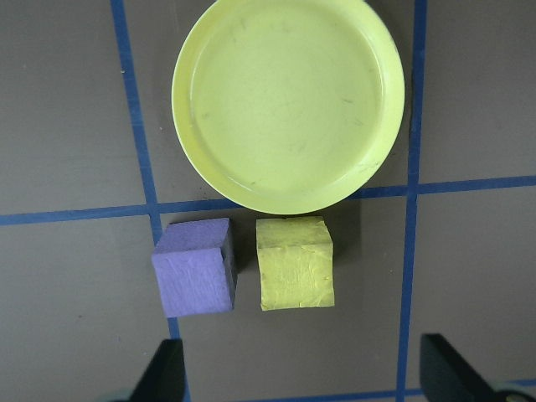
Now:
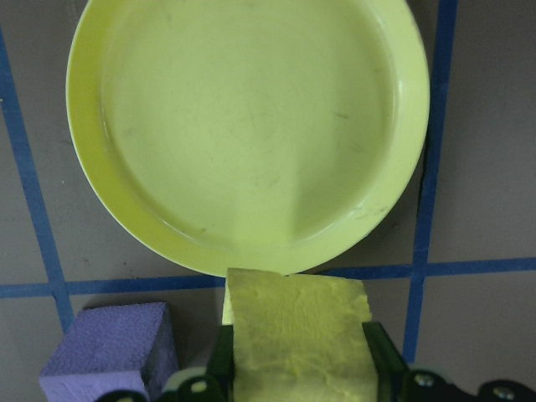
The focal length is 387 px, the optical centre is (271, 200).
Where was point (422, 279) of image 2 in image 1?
[415, 197]
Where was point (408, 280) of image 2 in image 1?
[405, 197]
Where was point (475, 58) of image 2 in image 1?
[442, 30]
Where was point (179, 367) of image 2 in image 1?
[237, 270]
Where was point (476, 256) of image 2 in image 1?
[454, 178]
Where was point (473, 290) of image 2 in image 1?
[454, 205]
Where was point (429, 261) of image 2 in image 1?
[419, 182]
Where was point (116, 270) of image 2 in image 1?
[194, 194]
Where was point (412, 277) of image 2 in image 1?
[408, 195]
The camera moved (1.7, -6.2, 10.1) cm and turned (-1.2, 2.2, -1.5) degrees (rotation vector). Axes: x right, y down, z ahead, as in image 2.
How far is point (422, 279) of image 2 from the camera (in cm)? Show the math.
In image 1: (415, 197)
Lens distortion: small
Corrected for the turn = (415, 197) rotated by (1.2, -2.2, 1.5) degrees = (398, 193)
Parallax in y = 193 - 279 = -86 px
Pixels from centre = 193 - 200 = -7 px
Depth = (focal length * move down - pixels from centre * move ahead) / parallax = (387 * (-6.2) - (-7) * 10.1) / (-86) = (-2399.4 - (-70.7)) / (-86) = -2328.7 / (-86) = 27.1 cm
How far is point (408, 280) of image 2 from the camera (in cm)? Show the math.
In image 1: (405, 197)
Lens distortion: small
Corrected for the turn = (405, 197) rotated by (1.2, -2.2, 1.5) degrees = (389, 192)
Parallax in y = 192 - 280 = -88 px
Pixels from centre = 192 - 200 = -8 px
Depth = (focal length * move down - pixels from centre * move ahead) / parallax = (387 * (-6.2) - (-8) * 10.1) / (-88) = (-2399.4 - (-80.8)) / (-88) = -2318.6 / (-88) = 26.3 cm
